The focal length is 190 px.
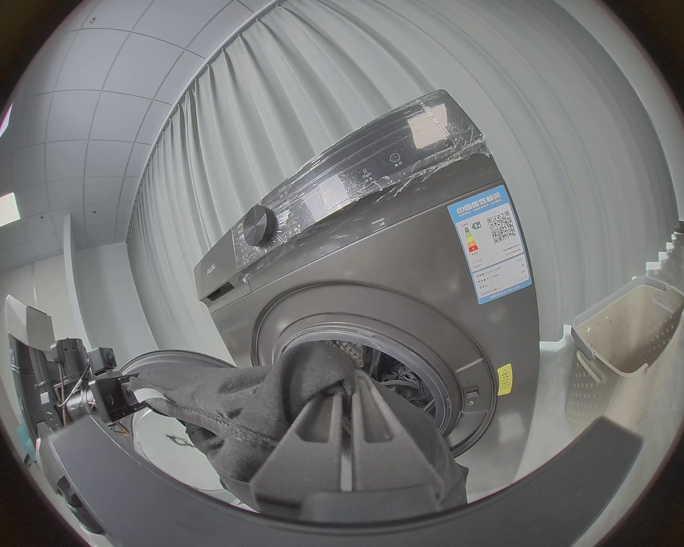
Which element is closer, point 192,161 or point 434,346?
point 434,346

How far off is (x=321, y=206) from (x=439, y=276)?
6.12 inches

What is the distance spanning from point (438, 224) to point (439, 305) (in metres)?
0.090

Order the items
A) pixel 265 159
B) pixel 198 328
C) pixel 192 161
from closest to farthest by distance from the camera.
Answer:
pixel 265 159
pixel 192 161
pixel 198 328

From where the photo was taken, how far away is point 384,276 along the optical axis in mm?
210

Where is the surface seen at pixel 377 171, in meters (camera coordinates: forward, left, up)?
(0.179, -0.037, 0.107)

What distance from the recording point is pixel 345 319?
0.256 metres

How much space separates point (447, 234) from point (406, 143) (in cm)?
10.4

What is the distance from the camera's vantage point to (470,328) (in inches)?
7.28

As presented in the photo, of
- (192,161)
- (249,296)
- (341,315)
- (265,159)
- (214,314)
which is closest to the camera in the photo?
(341,315)

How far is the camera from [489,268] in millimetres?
163

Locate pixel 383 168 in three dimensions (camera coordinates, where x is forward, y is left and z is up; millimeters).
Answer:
(176, -42, 109)

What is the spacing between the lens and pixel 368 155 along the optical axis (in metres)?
0.182

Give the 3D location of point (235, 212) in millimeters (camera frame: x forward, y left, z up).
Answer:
(945, 615, 348)

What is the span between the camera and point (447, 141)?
0.472 feet

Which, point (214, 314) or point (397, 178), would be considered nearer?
point (397, 178)

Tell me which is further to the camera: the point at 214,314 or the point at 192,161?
the point at 192,161

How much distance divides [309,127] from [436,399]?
1.058 meters

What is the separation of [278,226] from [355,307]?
15.3cm

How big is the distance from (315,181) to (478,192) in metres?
0.183

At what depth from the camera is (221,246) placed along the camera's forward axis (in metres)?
0.319

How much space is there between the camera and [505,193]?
0.141 meters

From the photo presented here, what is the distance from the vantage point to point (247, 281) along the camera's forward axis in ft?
0.978
